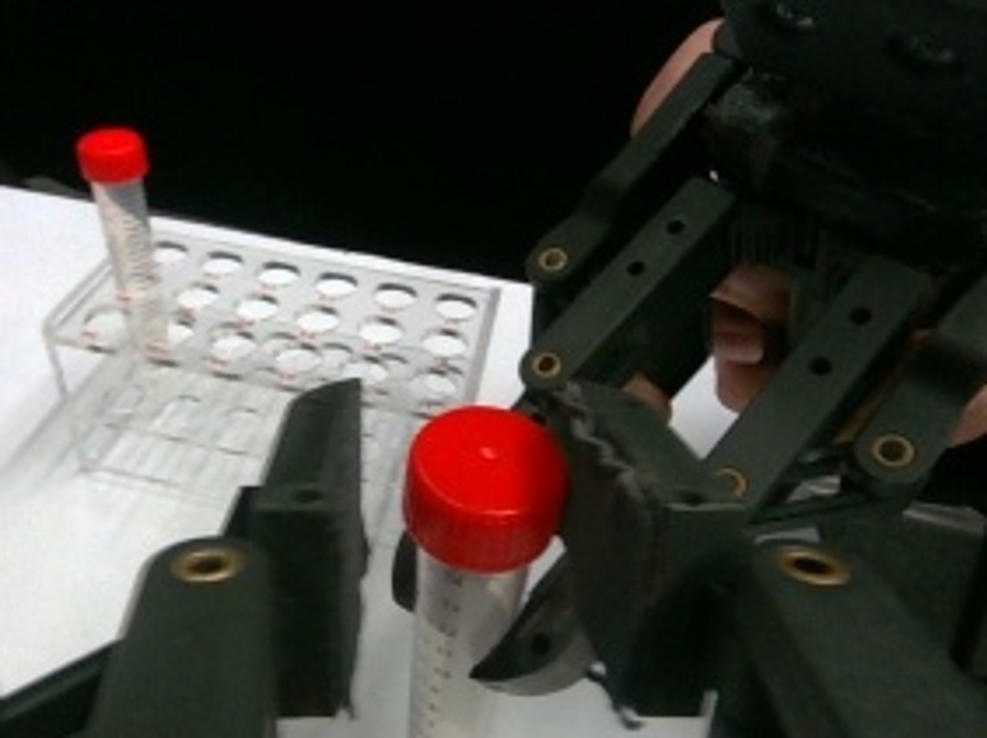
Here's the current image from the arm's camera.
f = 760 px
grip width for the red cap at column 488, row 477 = 20 mm
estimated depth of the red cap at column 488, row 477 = 97 mm
